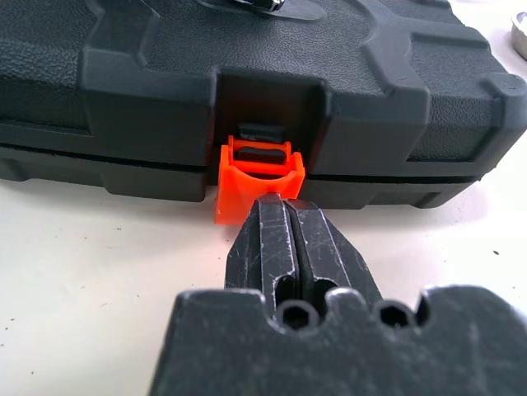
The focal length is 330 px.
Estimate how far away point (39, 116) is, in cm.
10.1
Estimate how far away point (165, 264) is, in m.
0.123
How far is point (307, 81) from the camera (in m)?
0.107
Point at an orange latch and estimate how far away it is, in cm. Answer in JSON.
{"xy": [248, 176], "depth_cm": 10.4}
